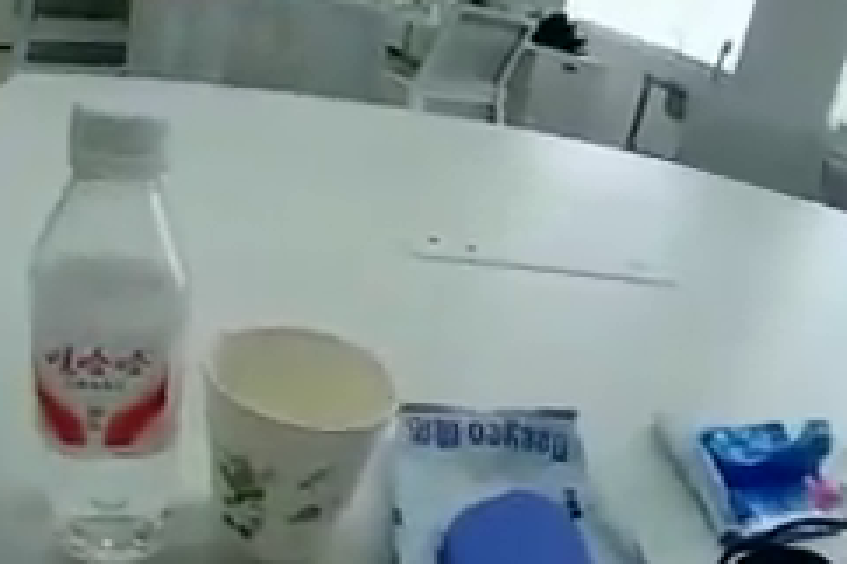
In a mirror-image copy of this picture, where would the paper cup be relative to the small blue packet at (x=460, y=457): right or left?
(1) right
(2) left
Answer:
(1)
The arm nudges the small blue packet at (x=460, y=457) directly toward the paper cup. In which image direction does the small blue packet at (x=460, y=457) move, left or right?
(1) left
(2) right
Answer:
(1)
